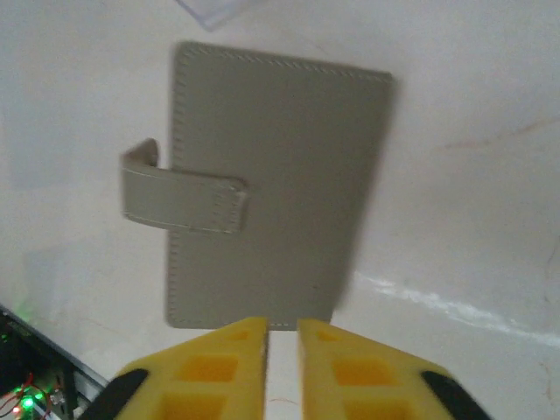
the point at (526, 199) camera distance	11 centimetres.
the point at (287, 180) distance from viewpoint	12 centimetres.
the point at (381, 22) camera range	12 centimetres.
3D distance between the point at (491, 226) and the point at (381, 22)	8 centimetres.
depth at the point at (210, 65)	11 centimetres.
